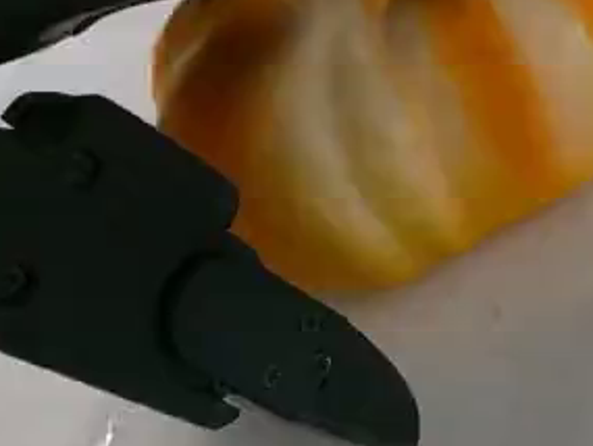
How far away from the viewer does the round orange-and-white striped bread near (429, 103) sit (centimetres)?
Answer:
Estimated at 13.6 centimeters.
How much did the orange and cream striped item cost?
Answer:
Can't tell from the photo.
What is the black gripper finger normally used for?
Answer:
It is used for grasping and holding objects.
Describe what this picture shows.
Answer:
A black robot gripper is close to a rounded, bread-like item with orange and cream stripes on a pale surface.
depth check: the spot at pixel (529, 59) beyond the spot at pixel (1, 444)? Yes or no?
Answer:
no
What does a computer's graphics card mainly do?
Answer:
It mainly processes and produces the images shown on the screen.
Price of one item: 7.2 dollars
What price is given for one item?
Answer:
The price given is 7.2 dollars.
